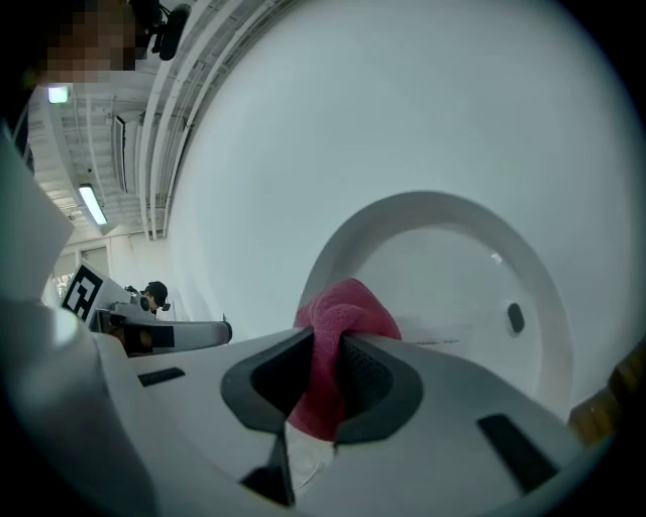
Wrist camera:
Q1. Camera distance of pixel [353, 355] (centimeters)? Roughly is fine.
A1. roughly 8 cm

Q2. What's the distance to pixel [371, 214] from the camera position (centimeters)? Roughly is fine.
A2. roughly 19 cm

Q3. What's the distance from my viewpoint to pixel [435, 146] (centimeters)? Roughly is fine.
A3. roughly 19 cm

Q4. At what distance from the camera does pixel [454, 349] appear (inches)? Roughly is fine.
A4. roughly 6 in

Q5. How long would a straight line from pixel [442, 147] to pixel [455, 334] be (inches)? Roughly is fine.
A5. roughly 11 in

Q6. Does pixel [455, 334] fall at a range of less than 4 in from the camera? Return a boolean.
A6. false

